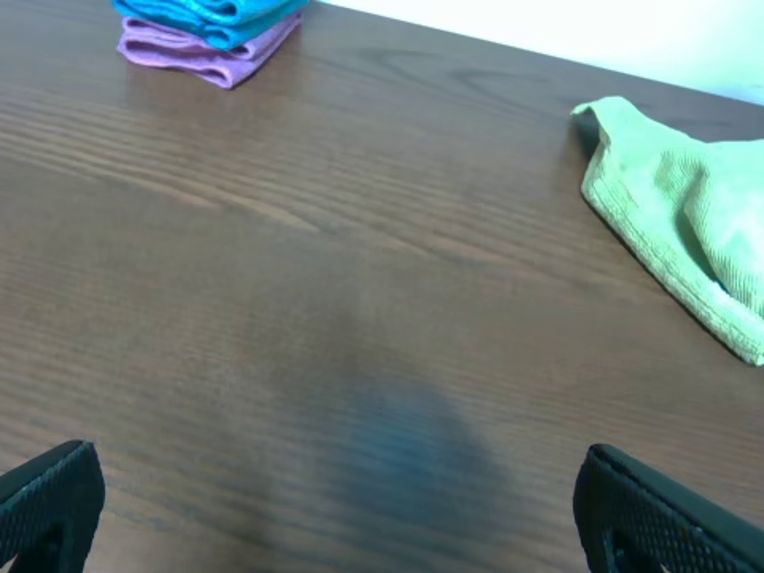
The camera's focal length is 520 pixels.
Prompt: From the wrist camera, does the purple cloth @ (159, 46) show up left or right of the gripper? Answer in a sentence.
Response: Pretty sure it's left.

Prompt: Determine if the end effector, advanced 80 centimeters along its pointing direction, would still be short of the purple cloth. Write 1 for yes and 0 for no.
Response: 0

Prompt: Looking through the gripper camera, what's the vertical distance between the gripper's aim line and the purple cloth? Answer in a sentence.
Response: Jog 6.4 centimeters up.

